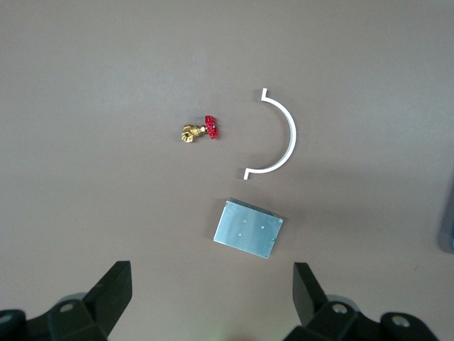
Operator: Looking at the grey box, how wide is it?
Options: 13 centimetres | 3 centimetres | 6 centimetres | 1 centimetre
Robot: 13 centimetres
